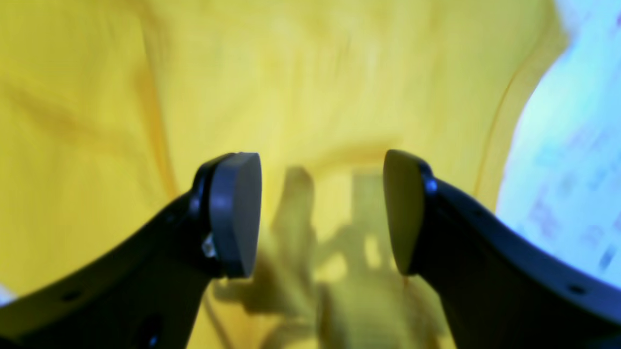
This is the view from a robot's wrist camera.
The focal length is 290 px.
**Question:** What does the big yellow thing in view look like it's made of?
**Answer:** Soft fabric

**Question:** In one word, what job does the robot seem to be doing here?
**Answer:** Folding

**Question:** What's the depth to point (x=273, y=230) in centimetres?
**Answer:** about 18.7 cm

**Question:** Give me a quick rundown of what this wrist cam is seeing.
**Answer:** Blurry close-up of creased yellow fabric filling most of the view, with a pale blue and white patterned surface showing on the right and a bit at the lower left. Two dark gripper fingers reach in from the bottom corners, and they cast shadows on the yellow material between them.

